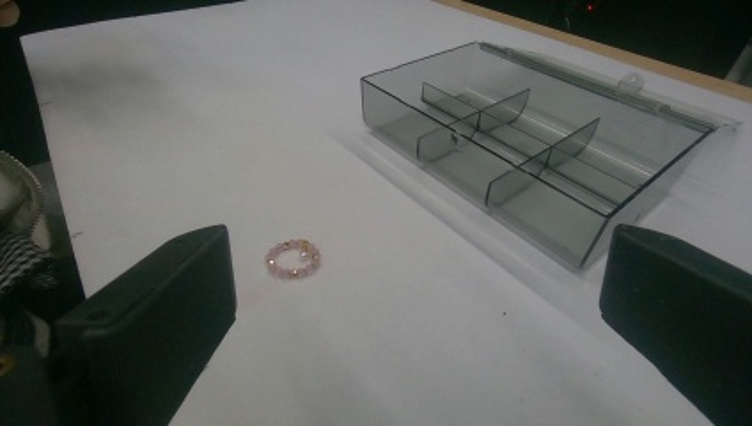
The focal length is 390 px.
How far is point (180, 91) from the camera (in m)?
0.352
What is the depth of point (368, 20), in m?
0.517
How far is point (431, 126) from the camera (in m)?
0.232
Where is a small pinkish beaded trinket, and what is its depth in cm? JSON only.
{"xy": [309, 256], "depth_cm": 20.7}
